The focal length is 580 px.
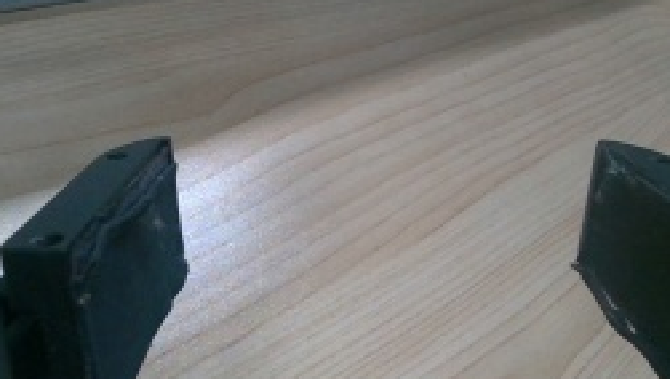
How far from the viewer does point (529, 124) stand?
0.844 ft

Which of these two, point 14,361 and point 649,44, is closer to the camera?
point 14,361

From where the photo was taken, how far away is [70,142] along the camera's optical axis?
16.3cm

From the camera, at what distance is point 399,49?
242mm

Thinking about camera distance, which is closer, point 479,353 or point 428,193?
point 479,353

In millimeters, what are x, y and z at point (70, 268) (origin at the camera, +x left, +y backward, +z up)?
(32, -70, -9)

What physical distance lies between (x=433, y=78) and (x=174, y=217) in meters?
0.162

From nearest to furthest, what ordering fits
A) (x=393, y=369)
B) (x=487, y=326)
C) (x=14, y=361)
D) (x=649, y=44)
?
(x=14, y=361) < (x=393, y=369) < (x=487, y=326) < (x=649, y=44)

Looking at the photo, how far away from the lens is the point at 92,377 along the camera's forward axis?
7.6 centimetres

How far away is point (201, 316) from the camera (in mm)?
157

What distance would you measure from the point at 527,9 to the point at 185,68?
194mm

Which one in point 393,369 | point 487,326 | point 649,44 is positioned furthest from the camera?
point 649,44

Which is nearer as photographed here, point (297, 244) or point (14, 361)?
point (14, 361)

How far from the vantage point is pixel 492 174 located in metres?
0.232

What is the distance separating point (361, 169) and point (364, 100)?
0.102 feet

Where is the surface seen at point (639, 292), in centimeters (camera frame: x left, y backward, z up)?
(-4.7, -8.9, -1.6)

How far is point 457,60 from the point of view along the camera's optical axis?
0.840 feet

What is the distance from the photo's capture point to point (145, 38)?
0.622 feet

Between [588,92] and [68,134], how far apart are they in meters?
0.243

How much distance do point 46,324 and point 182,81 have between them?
127 millimetres

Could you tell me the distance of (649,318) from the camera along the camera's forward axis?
87 millimetres

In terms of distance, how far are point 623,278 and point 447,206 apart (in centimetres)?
12.1

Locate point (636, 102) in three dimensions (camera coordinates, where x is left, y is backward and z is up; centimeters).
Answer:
(-16.3, -30.8, 4.7)
